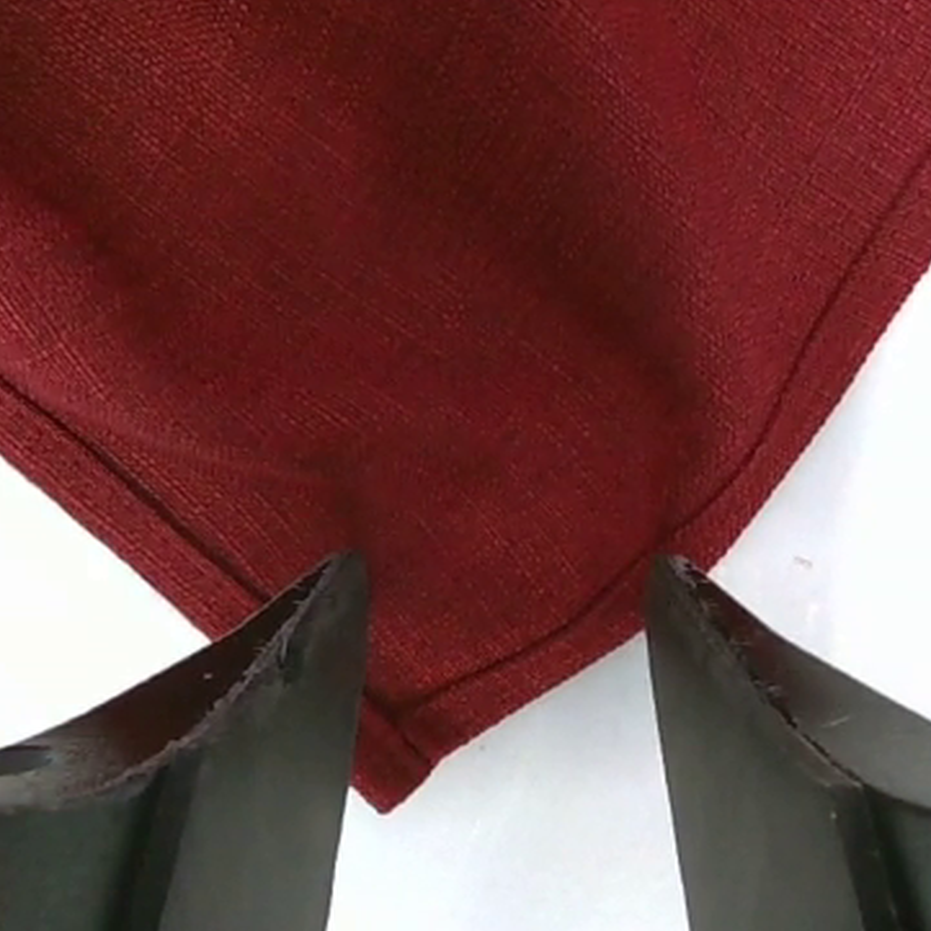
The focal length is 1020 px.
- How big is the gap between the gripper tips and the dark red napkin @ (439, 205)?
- 5.4 centimeters
